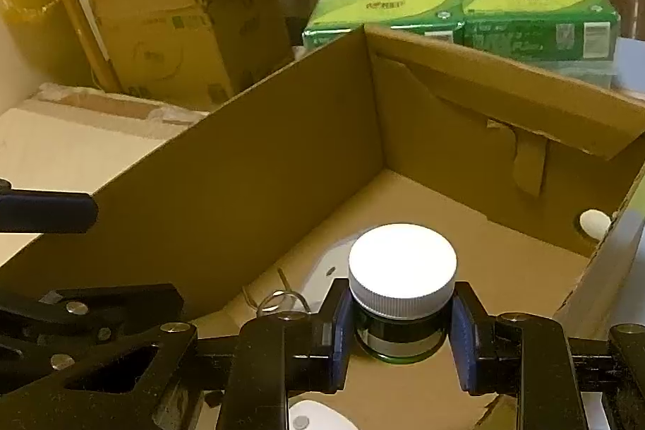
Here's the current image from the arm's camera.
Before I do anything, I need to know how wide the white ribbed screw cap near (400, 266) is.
0.026 metres.
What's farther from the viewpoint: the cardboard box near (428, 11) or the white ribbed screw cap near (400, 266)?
The cardboard box.
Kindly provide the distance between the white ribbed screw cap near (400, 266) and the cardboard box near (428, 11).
0.338 metres.
